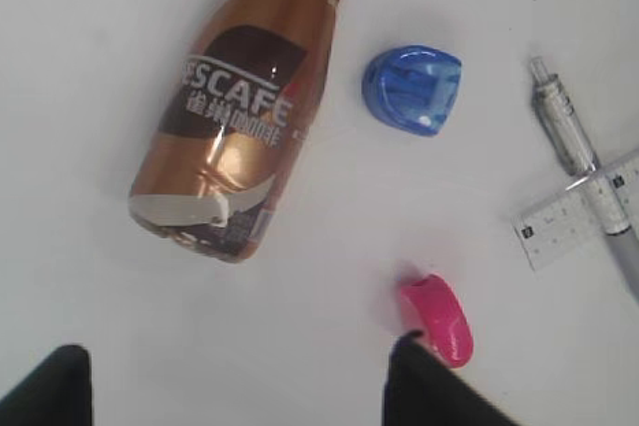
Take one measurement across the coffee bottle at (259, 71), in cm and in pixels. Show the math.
True size: about 5.3 cm
Endpoints: (194, 43), (321, 98)
Size in the image = sqrt((321 - 194)^2 + (98 - 43)^2) = 138 px
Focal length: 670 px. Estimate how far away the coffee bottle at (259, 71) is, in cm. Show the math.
Depth = focal length * true size / size in the image = 670 * 5.3 / 138 = 25.7 cm
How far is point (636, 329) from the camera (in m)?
0.349
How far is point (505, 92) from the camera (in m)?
0.318
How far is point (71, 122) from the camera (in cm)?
29.5
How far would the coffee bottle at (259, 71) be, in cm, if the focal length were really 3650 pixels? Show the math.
Depth = focal length * true size / size in the image = 3650 * 5.3 / 138 = 140.2 cm
